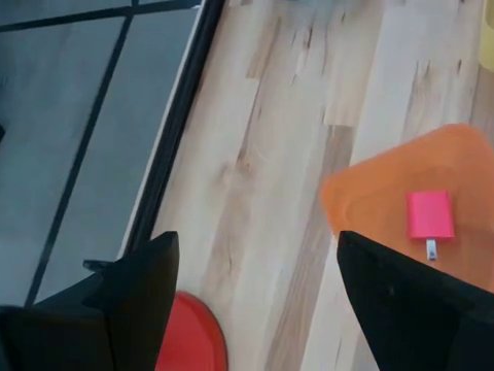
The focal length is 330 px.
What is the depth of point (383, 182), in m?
0.328
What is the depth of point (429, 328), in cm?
6.5
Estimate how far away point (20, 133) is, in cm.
228.6
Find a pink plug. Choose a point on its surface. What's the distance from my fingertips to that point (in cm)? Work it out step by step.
Where the fingertips would meet: at (261, 247), depth: about 11.0 cm
Pink plug: at (430, 227), depth: about 27.1 cm
Ahead = object depth - fingertip depth = 27.1 - 11.0 = 16.1 cm
Right of the fingertips: about 15.3 cm
Down from the fingertips: about 1.2 cm
Straight-line distance = sqrt(ahead^2 + right^2 + down^2) = sqrt(16.1^2 + 15.3^2 + 1.2^2) = 22.2 cm
